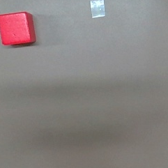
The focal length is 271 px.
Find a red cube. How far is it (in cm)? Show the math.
Pixel: (16, 28)
Edges: (14, 12), (18, 45)
Size in the image = √((18 − 14)² + (45 − 12)²) = 33 px
Physical size ≈ 5.2 cm
Distance = focal length × physical size ÷ size in the image = 271 × 5.2 ÷ 33 = 42.7 cm
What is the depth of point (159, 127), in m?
0.539
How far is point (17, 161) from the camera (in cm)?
55.8
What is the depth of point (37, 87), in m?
0.518
